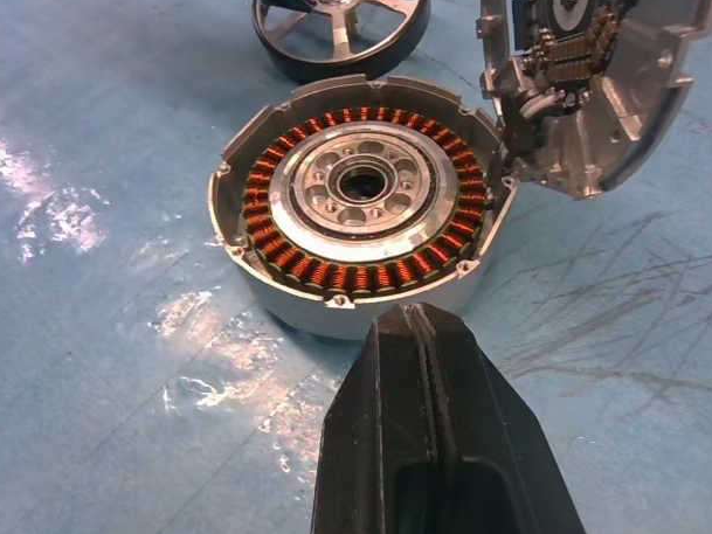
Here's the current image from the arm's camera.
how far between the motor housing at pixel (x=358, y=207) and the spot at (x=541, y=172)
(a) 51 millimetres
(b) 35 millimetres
a
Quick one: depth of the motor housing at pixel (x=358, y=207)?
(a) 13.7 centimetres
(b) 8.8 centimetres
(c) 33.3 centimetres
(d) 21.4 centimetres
a
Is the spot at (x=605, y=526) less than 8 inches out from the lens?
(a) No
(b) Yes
b
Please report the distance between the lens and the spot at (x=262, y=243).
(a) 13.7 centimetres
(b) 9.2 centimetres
a
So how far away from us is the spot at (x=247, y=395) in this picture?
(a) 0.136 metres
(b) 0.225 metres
a
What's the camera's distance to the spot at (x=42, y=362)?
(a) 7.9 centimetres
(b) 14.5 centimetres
b
